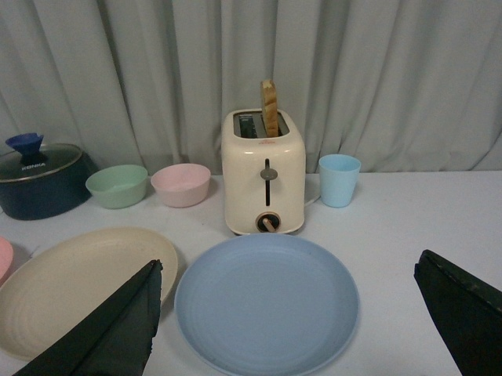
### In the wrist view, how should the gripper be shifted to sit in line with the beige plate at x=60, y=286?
27.6 cm to the left / 26.1 cm down.

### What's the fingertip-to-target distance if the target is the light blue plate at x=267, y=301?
32.8 cm.

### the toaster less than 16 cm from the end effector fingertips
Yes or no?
No.

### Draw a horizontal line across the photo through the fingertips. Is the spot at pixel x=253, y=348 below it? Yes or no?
Yes.

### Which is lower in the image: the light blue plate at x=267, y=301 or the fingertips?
The light blue plate at x=267, y=301.

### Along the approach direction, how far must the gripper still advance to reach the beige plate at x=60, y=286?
23.1 cm.

